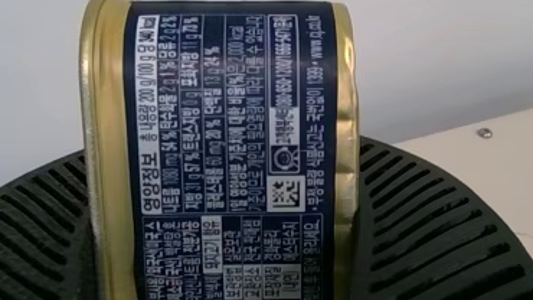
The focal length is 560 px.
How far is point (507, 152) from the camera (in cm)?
53.1
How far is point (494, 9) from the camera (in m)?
0.565
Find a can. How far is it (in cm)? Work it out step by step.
Location: (228, 222)
Endpoints: (94, 219), (356, 202)
Apparent size = sqrt((356 - 94)^2 + (219 - 202)^2) = 263 px
Actual size: about 4.6 cm
Distance from the camera = focal length * actual size / apparent size = 560 * 4.6 / 263 = 9.8 cm
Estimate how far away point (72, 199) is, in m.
0.106
